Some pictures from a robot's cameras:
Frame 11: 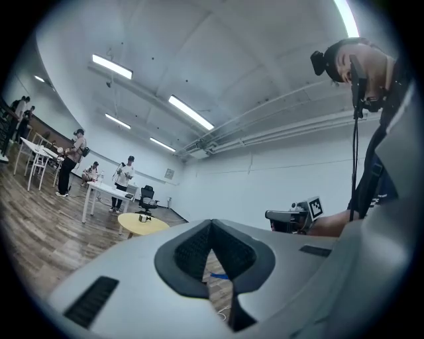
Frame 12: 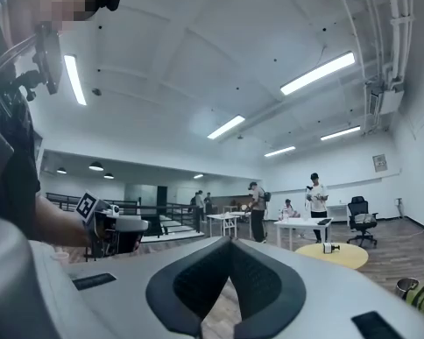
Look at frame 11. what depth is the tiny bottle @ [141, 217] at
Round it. In camera coordinates, the tiny bottle @ [141, 217] has a depth of 0.9 m.
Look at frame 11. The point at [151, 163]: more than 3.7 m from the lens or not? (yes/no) yes
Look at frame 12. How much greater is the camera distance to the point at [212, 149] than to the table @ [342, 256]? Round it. The point at [212, 149] is more remote from the camera than the table @ [342, 256] by 4.8 m.
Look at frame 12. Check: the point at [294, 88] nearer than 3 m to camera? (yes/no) yes
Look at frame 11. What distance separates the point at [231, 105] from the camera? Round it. The camera is separated from the point at [231, 105] by 2.7 m.
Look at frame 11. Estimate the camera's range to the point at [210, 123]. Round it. The distance between the lens and the point at [210, 123] is 2.4 m.
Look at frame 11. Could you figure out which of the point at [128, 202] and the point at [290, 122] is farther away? Between the point at [128, 202] and the point at [290, 122], the one lying at greater depth is the point at [290, 122].
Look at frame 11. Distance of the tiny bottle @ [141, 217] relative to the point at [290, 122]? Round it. Straight-line distance, the point at [290, 122] to the tiny bottle @ [141, 217]: 4.0 m.
